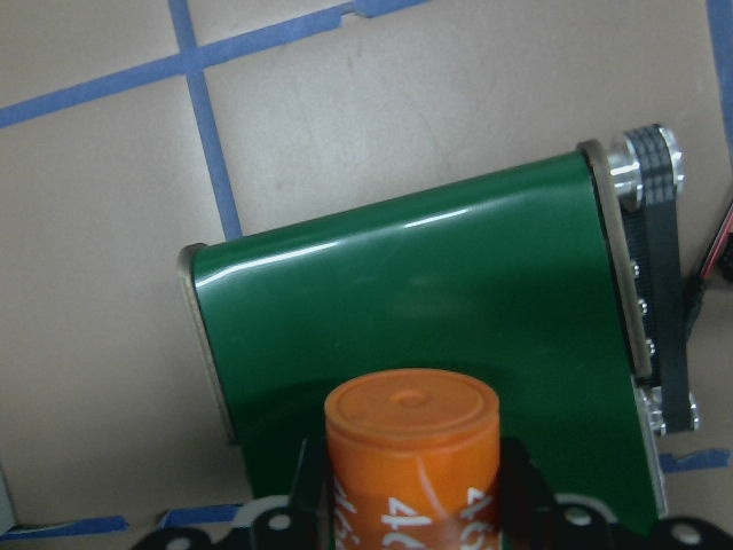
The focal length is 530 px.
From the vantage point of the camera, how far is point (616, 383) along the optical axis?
18.5cm

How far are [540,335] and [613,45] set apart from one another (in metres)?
0.14

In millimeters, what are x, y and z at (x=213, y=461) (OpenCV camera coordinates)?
(-88, 104, 300)

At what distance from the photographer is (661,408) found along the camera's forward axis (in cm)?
21.0

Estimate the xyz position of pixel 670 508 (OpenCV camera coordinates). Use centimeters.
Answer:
(14.7, 11.3, 25.9)

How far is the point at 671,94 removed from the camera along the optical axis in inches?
9.10

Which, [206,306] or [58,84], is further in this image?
[58,84]

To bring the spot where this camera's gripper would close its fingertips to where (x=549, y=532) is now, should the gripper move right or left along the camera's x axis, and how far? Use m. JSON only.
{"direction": "right", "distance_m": 0.024}

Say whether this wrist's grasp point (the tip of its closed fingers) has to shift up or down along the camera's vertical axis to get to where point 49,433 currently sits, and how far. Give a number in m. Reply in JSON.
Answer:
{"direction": "down", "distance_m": 0.036}

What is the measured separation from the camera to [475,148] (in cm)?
24.9

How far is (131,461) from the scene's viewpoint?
1.017 ft

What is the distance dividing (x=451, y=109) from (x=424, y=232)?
0.09 m

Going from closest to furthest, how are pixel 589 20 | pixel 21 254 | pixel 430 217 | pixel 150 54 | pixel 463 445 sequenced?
pixel 463 445, pixel 430 217, pixel 589 20, pixel 150 54, pixel 21 254

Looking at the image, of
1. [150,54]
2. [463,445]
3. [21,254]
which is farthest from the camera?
[21,254]

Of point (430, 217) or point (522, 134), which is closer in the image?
point (430, 217)

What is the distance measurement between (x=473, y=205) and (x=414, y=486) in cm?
9.9

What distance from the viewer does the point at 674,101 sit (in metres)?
0.23

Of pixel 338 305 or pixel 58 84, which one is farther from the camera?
pixel 58 84

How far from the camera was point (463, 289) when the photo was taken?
19.0 cm

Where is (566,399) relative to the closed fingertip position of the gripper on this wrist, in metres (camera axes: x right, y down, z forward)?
(0.057, -0.014, 0.028)

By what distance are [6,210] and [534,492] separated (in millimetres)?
313

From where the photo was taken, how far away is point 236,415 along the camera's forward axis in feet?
0.69

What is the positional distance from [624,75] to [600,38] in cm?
1.9

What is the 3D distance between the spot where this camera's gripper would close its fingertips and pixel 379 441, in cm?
3.9

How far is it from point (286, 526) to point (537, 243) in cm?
12.2

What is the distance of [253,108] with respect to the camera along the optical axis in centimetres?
26.5

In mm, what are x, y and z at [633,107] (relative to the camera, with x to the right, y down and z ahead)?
(117, -75, 235)
